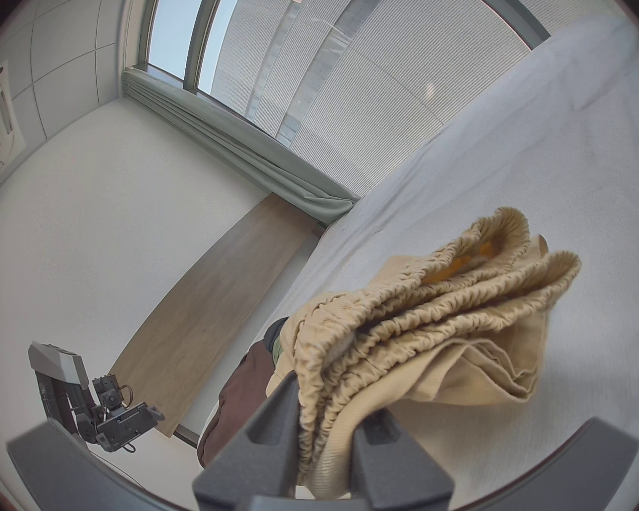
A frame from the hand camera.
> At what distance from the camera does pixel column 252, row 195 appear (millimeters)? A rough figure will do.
1311 mm
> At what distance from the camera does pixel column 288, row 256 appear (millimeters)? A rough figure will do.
1177 mm
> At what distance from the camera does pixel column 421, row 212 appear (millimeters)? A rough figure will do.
354 mm
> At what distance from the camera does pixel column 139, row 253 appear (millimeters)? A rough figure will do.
826 mm
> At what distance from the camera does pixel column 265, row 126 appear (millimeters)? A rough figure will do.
1190 mm
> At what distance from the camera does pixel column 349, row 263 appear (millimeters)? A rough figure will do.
504 mm
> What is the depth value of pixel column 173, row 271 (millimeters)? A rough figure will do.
882 mm
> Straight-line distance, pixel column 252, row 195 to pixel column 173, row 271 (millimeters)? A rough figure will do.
717 mm
